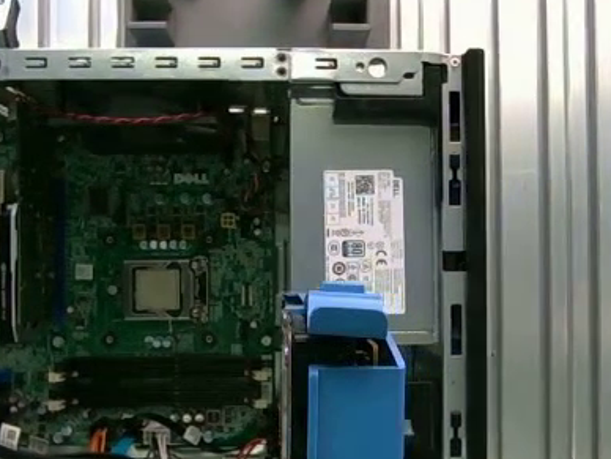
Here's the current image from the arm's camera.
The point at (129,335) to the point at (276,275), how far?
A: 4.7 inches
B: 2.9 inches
A
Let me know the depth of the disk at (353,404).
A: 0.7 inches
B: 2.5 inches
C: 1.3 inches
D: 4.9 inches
D
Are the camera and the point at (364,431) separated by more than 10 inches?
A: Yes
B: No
B
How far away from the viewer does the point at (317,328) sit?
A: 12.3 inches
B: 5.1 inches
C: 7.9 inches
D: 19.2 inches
B
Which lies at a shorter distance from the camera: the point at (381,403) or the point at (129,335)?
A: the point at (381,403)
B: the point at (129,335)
A
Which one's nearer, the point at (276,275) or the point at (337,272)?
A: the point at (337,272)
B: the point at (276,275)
A
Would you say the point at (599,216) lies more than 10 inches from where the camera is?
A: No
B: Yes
B
